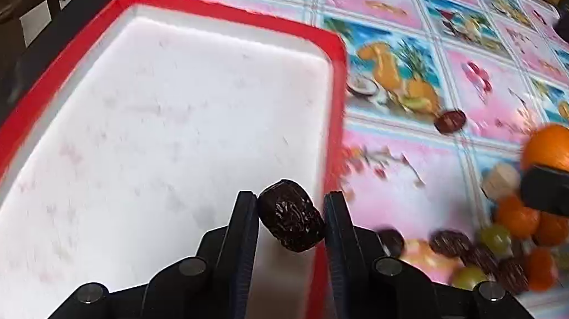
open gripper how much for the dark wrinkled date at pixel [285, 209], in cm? Roughly 1.8 centimeters.
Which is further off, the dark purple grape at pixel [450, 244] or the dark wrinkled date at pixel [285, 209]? The dark purple grape.
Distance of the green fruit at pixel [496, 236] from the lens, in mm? Roughly 191 millimeters.
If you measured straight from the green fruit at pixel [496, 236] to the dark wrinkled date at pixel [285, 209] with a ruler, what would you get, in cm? Roughly 16.8 centimeters.
